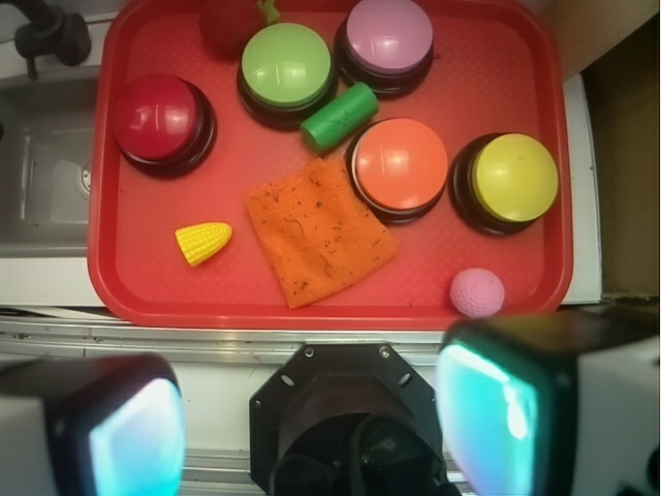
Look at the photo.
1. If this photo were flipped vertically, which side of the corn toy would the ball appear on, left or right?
right
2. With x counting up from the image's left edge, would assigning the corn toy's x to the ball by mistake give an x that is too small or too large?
too small
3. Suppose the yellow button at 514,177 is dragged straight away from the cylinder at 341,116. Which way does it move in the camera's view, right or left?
right
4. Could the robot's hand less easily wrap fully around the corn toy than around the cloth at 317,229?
no
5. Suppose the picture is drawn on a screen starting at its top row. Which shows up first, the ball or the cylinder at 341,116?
the cylinder
